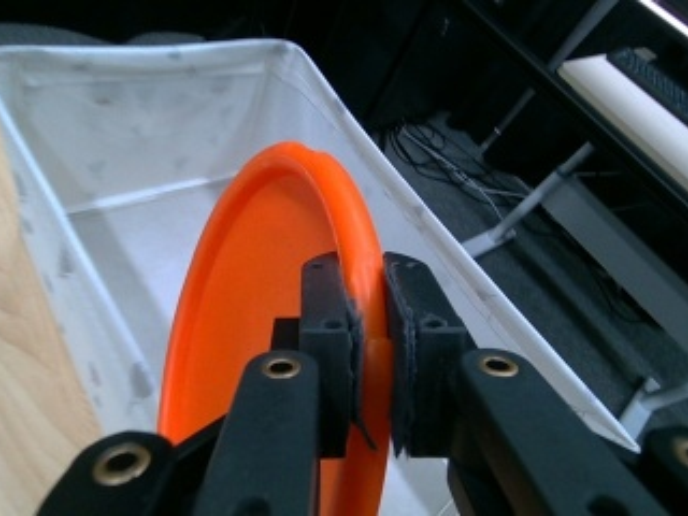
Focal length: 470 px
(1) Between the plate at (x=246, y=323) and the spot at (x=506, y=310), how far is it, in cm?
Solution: 24.2 cm
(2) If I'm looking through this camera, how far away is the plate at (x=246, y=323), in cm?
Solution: 21.3 cm
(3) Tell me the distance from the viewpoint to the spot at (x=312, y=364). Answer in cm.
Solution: 7.2 cm
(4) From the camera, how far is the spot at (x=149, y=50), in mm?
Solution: 377 mm
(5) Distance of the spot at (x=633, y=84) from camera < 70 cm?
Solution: nope
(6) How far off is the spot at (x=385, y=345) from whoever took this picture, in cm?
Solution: 8.6 cm
